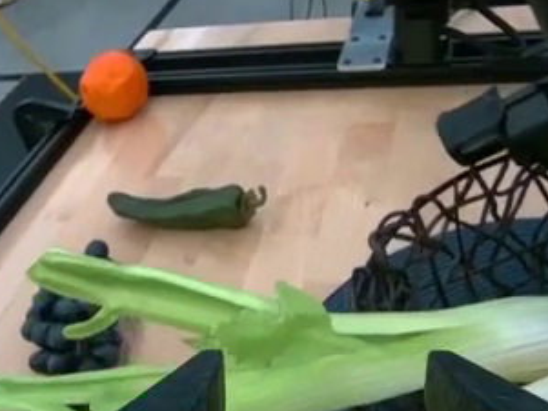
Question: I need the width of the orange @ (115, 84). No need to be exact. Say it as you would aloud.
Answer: Seven centimetres.

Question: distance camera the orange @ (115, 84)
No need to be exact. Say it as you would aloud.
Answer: Sixty-two centimetres.

